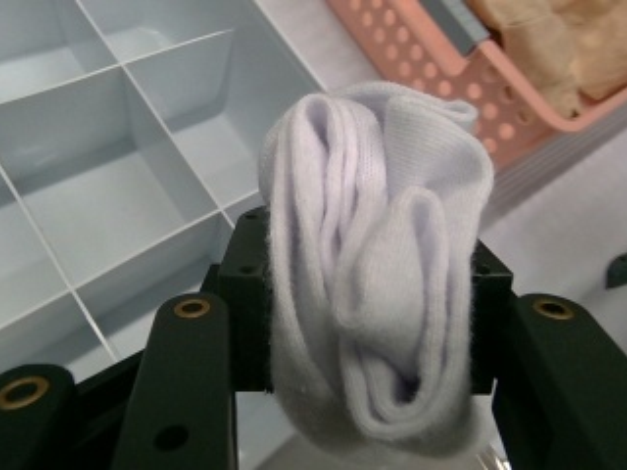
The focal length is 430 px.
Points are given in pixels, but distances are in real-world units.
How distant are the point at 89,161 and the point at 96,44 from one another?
5.8 centimetres

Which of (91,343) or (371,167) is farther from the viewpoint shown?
(91,343)

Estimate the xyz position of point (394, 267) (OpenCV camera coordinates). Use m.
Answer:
(0.013, 0.005, 0.069)

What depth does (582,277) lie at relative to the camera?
299 millimetres

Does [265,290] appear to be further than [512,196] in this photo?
No

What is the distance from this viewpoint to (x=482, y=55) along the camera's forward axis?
0.732ft

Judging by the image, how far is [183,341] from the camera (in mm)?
65

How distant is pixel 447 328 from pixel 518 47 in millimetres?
317

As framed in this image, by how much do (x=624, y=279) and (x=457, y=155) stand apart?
0.739 feet

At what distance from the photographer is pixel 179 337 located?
0.065 meters

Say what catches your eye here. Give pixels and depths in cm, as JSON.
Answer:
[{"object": "rolled white sock", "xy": [377, 255], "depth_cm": 6.9}, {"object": "grey divided box", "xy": [32, 145], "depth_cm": 18.5}]

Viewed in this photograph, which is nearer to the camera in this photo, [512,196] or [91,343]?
[91,343]

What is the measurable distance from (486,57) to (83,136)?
20.6 cm

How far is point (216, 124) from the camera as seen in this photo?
0.809 feet

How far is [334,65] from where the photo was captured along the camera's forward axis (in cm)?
29.7

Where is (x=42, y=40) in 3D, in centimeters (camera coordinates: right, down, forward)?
(-14.9, -10.7, 22.8)

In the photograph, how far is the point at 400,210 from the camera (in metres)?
0.073

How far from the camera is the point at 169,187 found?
8.30 inches
